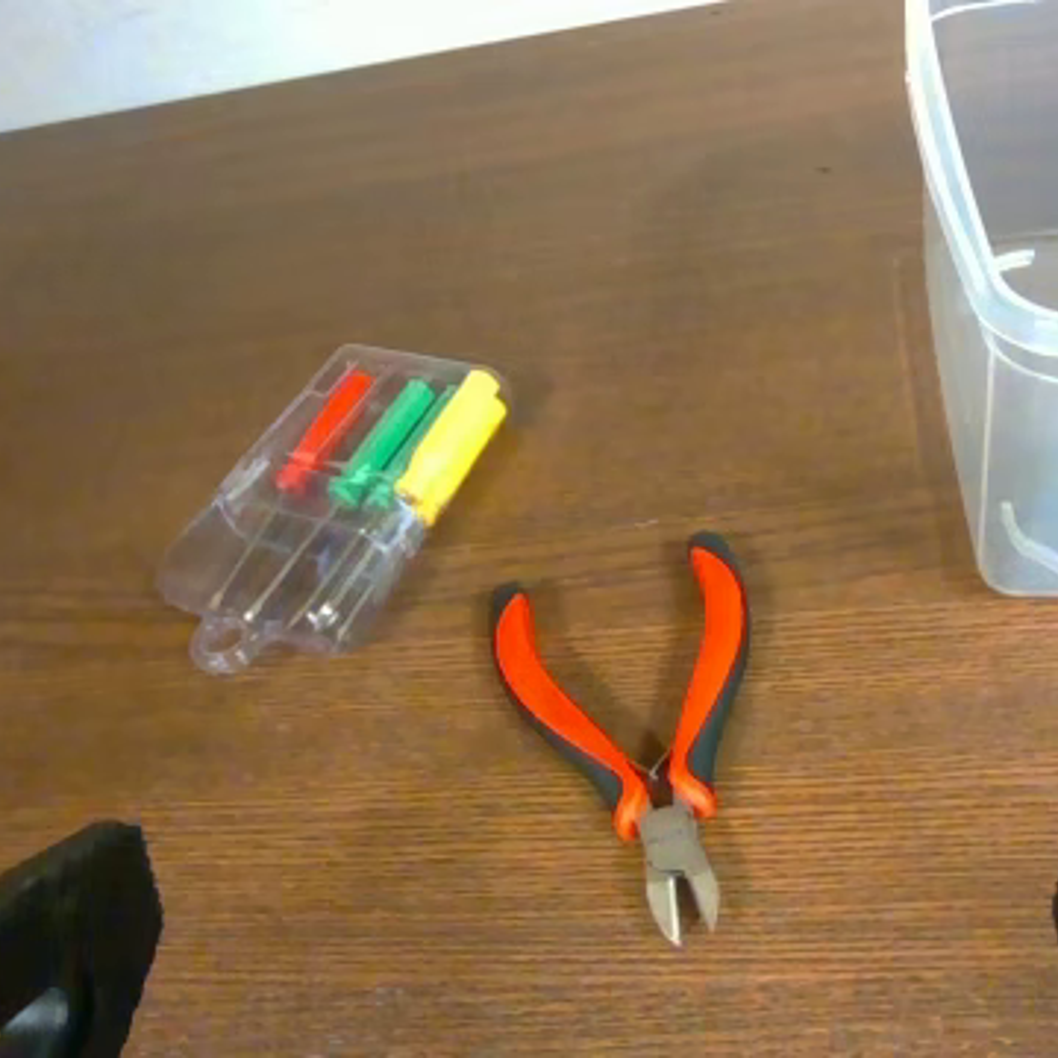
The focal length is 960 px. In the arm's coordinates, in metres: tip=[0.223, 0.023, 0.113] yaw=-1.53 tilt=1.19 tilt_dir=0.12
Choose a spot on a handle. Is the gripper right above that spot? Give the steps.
Handle: pixel (556, 715)
Where the gripper would land: below the picture
Gap right in the picture ≈ -0.034 m
Gap up in the picture ≈ 0.088 m
Picture right, in the arm's axes = (cos(yaw), sin(yaw)) = (cos(-1.53), sin(-1.53)) = (0.041, -0.999)
Picture up, in the arm's axes = (-sin(yaw), cos(yaw)) = (0.999, 0.041)
Move = gap right · picture right + gap up · picture up = -0.034 · (0.041, -0.999) + 0.088 · (0.999, 0.041) = (0.087, 0.038) m
Goal = tip + move = (0.223, 0.023) + (0.087, 0.038) = (0.310, 0.061) m
Distance to move = √(0.087² + 0.038²) = 0.095 m
Lined up (within 0.02 m)? 0.095 ≥ 0.02, so no
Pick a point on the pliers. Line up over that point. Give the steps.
Pliers: pixel (648, 821)
Where the gripper would land: below the picture
Gap right in the picture ≈ -0.012 m
Gap up in the picture ≈ 0.060 m
Picture right, in the arm's axes = (cos(yaw), sin(yaw)) = (cos(-1.53), sin(-1.53)) = (0.041, -0.999)
Picture up, in the arm's axes = (-sin(yaw), cos(yaw)) = (0.999, 0.041)
Move = gap right · picture right + gap up · picture up = -0.012 · (0.041, -0.999) + 0.060 · (0.999, 0.041) = (0.059, 0.014) m
Goal = tip + move = (0.223, 0.023) + (0.059, 0.014) = (0.282, 0.037) m
Distance to move = √(0.059² + 0.014²) = 0.061 m
Lined up to begin with (within 0.02 m)? 0.061 ≥ 0.02, so no
